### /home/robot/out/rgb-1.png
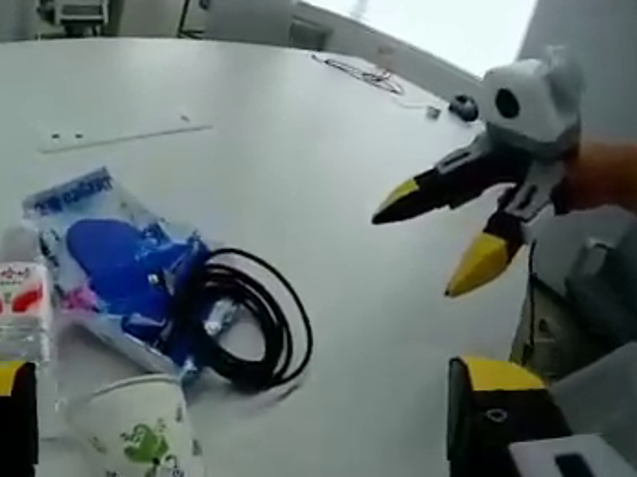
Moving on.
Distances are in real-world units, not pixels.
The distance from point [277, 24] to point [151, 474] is 192.9 centimeters.
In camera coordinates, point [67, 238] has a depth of 29.9 centimeters.
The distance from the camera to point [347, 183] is 62.7 centimeters.
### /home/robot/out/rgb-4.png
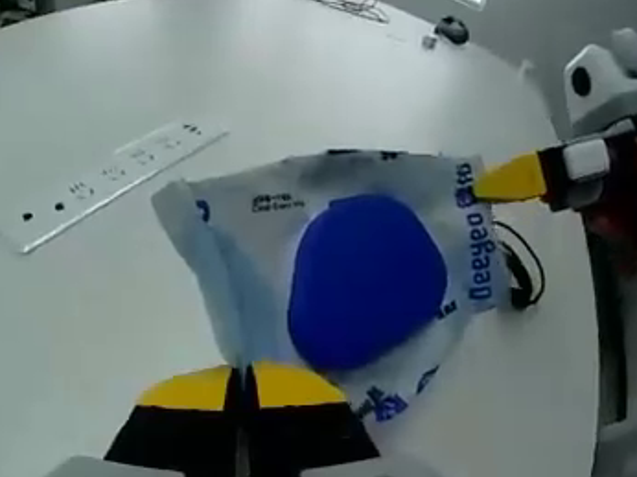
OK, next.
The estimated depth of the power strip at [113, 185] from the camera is 34.2 centimeters.
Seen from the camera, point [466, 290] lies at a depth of 22.6 centimeters.
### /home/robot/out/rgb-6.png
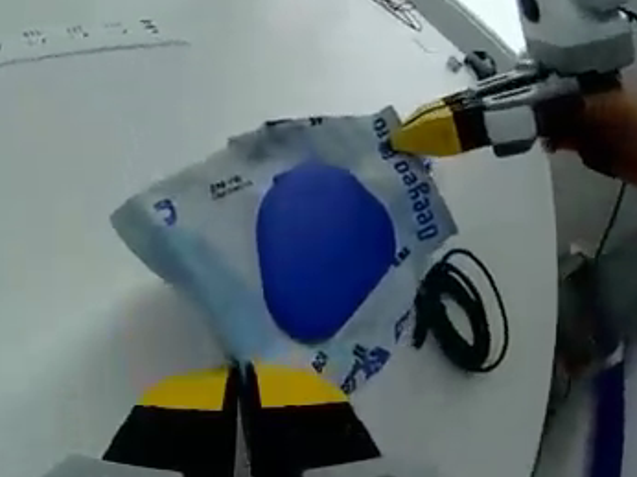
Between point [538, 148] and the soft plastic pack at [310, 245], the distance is 150.8 centimeters.
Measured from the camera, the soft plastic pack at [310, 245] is 16.9 centimeters away.
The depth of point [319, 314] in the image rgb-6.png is 16.0 centimeters.
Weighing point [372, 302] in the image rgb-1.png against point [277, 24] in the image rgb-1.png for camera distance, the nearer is point [372, 302] in the image rgb-1.png.
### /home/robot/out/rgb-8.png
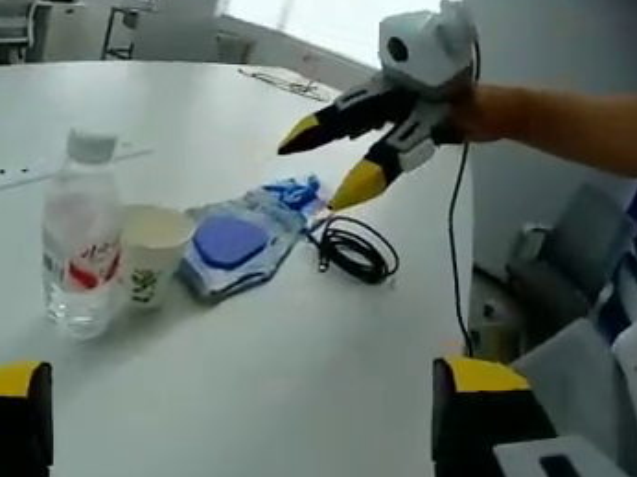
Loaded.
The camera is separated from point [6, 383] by 7.0 centimeters.
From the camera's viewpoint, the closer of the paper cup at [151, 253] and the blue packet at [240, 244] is the paper cup.
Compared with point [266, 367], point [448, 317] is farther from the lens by 18.4 centimeters.
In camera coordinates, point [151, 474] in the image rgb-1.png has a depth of 15.3 centimeters.
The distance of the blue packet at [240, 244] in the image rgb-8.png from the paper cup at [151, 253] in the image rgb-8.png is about 17.6 centimeters.
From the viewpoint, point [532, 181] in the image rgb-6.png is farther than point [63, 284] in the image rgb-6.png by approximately 73.2 centimeters.
